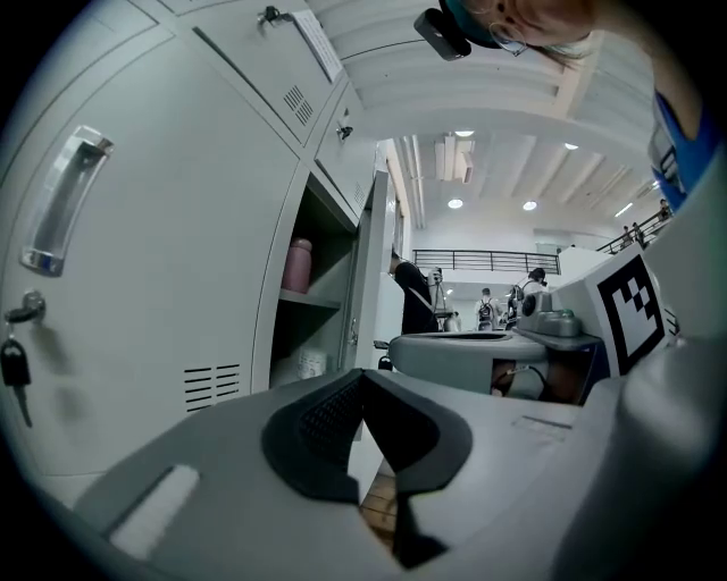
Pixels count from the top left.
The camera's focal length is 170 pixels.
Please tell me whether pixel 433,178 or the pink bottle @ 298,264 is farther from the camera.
Pixel 433,178 is the farther one.

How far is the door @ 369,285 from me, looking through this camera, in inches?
9.1 inches.

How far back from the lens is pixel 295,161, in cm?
Somewhere near 23.4 centimeters.

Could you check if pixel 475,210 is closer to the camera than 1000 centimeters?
yes

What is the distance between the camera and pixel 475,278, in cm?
Estimated at 529.6 centimeters.

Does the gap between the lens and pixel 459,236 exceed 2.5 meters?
yes

